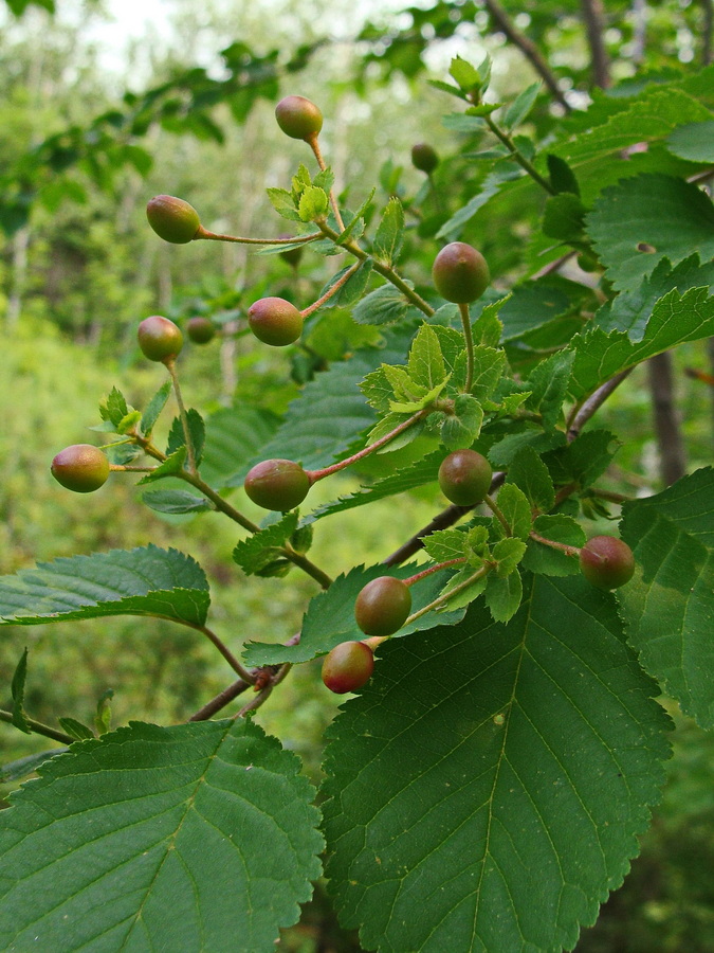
**am i right that the spot at (694, 555) is further from camera than the red-green cherry fruit @ (383, 606)
Options: Yes | No**
Yes

**am i right that the spot at (707, 84) is further from camera than the green leaf @ (341, 615)
Options: No | Yes**
Yes

**am i right that the spot at (617, 198) is further from camera than the spot at (394, 759)
Options: Yes | No**
Yes

**The unripe cherry @ (277, 484) — depth?
Options: 109 millimetres | 164 millimetres**
164 millimetres

**Tell me how far into the scene the stem @ (254, 240) sits, measured from the camera.
Options: 172 millimetres | 341 millimetres | 676 millimetres**
172 millimetres

**If you measured straight from the stem @ (254, 240) to the unripe cherry @ (277, 484) with a ruler, what would you get?
Options: 38 millimetres | 60 millimetres**
38 millimetres

